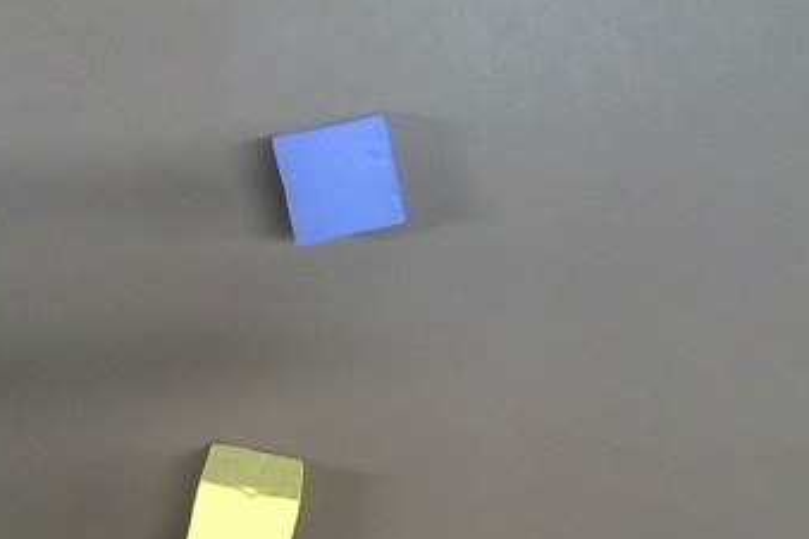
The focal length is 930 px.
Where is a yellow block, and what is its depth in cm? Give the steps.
Position in the image: (249, 487)
Edge pixels: (195, 509), (293, 531)
Apparent size = √((293 − 195)² + (531 − 509)²) = 100 px
Real size ≈ 5.7 cm
Distance from the camera = focal length × real size ÷ apparent size = 930 × 5.7 ÷ 100 = 53.0 cm
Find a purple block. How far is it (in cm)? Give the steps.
Position in the image: (340, 177)
Edge pixels: (285, 192), (395, 167)
Apparent size = √((395 − 285)² + (192 − 167)²) = 113 px
Real size ≈ 5.8 cm
Distance from the camera = focal length × real size ÷ apparent size = 930 × 5.8 ÷ 113 = 47.7 cm
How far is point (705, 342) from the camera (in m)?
0.564
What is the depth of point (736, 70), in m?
0.528
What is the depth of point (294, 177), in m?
0.482
